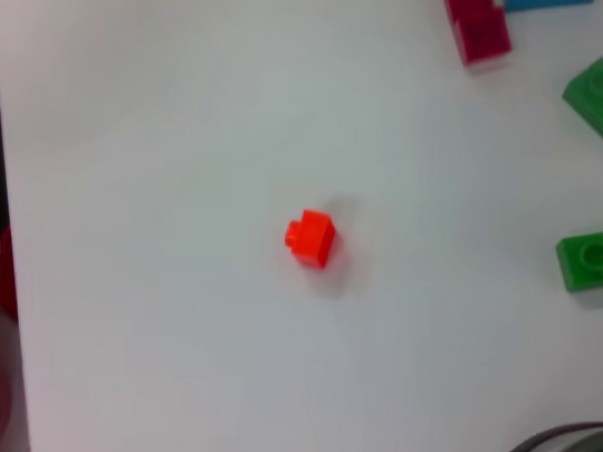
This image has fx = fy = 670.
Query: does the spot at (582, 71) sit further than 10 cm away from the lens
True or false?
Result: true
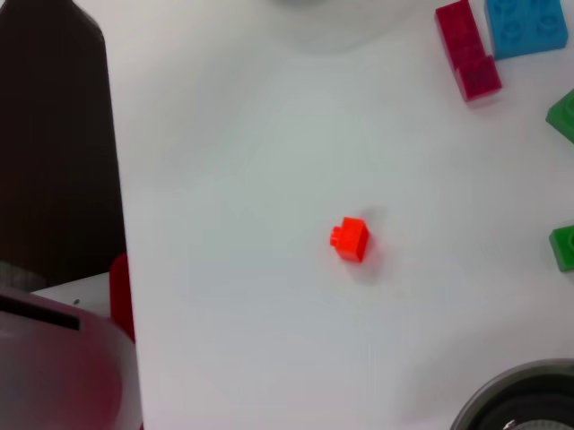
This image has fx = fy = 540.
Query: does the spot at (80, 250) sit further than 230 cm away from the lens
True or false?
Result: false
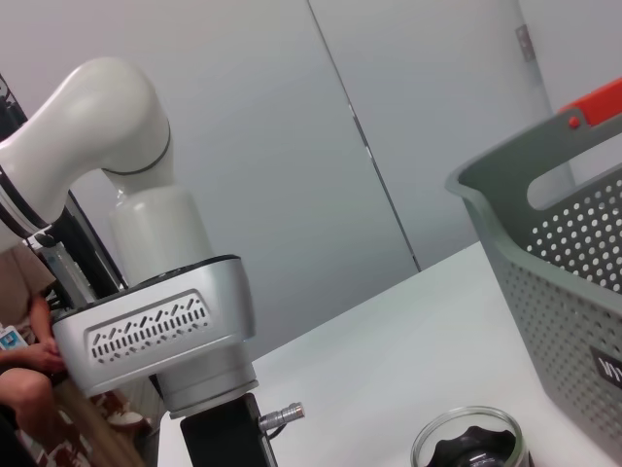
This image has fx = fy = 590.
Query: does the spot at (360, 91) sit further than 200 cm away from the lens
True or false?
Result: false
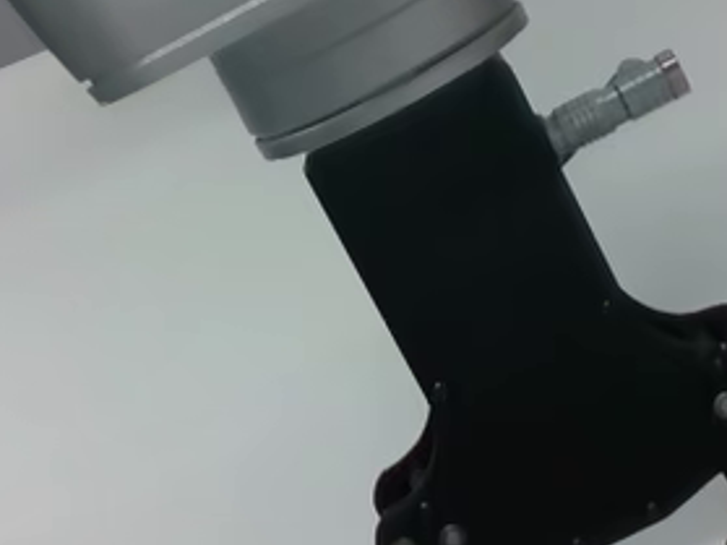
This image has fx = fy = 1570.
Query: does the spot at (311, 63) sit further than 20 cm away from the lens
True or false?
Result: true
